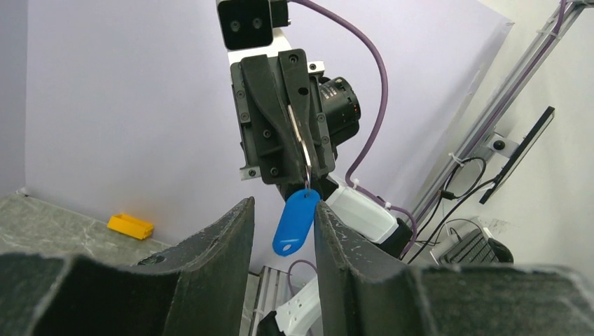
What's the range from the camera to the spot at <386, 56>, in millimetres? Its depth is about 695 millimetres.
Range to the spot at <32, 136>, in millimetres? I'd estimate 771 millimetres.
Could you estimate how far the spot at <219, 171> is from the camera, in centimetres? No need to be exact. It's 80 centimetres away.
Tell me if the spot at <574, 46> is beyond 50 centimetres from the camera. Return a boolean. true
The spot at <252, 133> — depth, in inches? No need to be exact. It's 10 inches away.
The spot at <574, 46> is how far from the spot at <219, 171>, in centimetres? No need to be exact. About 96 centimetres, straight-line.
